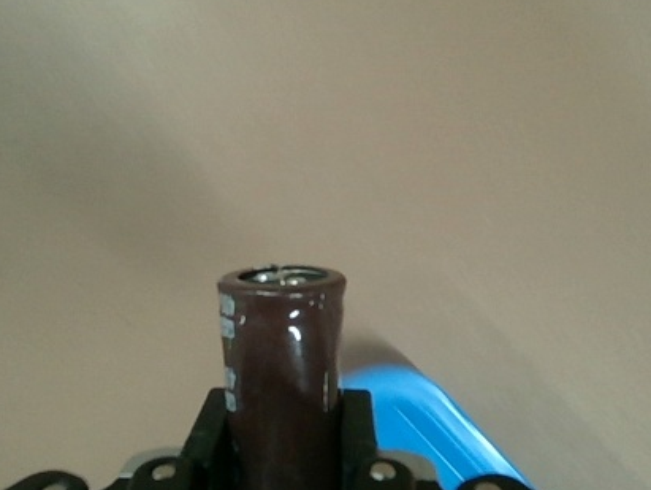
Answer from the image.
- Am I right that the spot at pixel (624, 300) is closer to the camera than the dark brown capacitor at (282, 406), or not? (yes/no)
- No.
